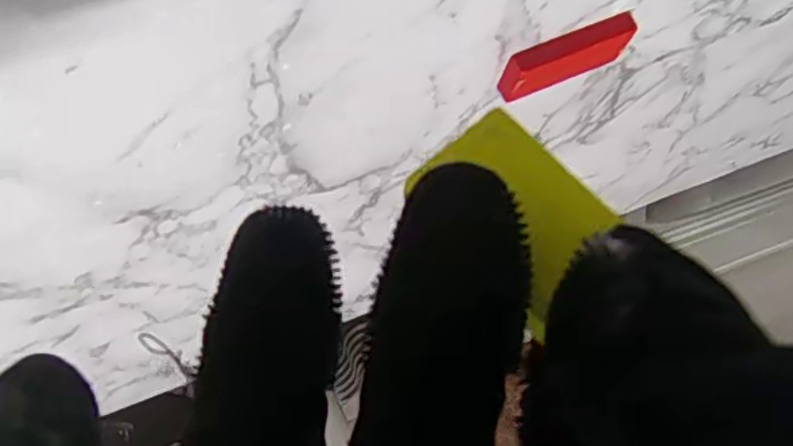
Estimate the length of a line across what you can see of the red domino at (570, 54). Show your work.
Actual span ≈ 4.7 cm
Endpoints: (499, 82), (635, 29)
Apparent span = √((635 − 499)² + (82 − 29)²) = 146 px
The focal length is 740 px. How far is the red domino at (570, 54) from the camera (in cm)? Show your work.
Depth = focal length × actual span / apparent span = 740 × 4.7 / 146 = 23.8 cm
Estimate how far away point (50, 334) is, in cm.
29.9
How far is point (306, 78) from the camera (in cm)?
19.5
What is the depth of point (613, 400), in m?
0.074
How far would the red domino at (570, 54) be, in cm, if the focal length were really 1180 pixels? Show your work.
Depth = focal length × actual span / apparent span = 1180 × 4.7 / 146 = 38.0 cm
